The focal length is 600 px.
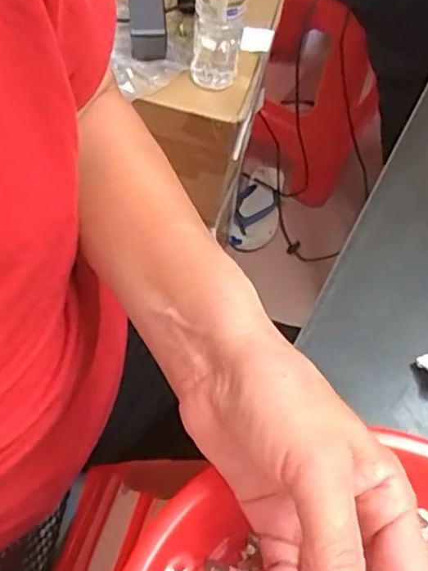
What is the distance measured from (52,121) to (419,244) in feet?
0.78

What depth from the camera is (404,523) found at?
0.22 meters

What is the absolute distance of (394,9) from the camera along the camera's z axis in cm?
91.0

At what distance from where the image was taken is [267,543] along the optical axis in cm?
25.3

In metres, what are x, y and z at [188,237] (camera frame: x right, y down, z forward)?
(-0.012, -0.023, 0.291)

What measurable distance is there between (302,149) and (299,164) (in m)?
0.03

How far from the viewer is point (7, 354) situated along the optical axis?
311 mm

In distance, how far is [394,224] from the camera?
0.40 m

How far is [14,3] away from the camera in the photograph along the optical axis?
0.25 m

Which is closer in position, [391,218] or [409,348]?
[409,348]

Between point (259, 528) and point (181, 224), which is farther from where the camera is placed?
point (181, 224)

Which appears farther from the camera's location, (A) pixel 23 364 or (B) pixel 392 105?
(B) pixel 392 105

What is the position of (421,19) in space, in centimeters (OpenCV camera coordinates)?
(28.9, -37.2, 89.6)

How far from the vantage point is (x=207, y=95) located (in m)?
0.85

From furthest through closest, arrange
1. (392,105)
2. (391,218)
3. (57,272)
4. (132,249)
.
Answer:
(392,105), (391,218), (57,272), (132,249)

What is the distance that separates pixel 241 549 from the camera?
28.0cm

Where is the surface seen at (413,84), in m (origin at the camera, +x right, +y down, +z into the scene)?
(0.276, -0.277, 0.880)

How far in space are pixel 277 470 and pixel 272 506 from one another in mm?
47

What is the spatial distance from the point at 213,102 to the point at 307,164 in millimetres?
481

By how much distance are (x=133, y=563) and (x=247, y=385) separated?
0.10 metres

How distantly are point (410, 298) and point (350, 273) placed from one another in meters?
0.04

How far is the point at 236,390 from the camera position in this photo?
22.6cm

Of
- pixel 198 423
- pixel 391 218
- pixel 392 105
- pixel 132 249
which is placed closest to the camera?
pixel 198 423
